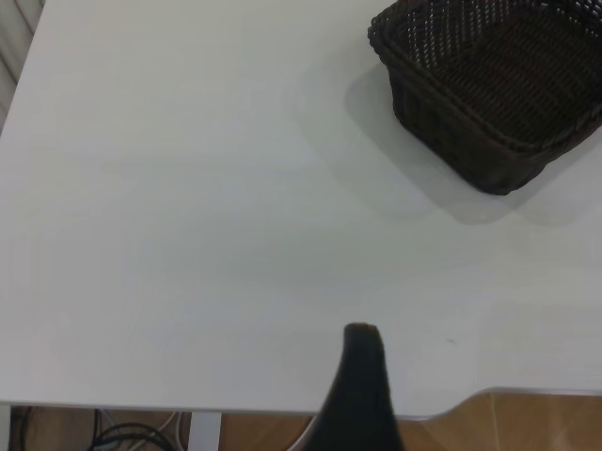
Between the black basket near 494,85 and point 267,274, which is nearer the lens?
Point 267,274

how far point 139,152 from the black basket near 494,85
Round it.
~35 centimetres

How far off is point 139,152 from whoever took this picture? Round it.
~55 centimetres

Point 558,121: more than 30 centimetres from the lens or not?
Yes

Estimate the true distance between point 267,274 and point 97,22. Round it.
~35 centimetres

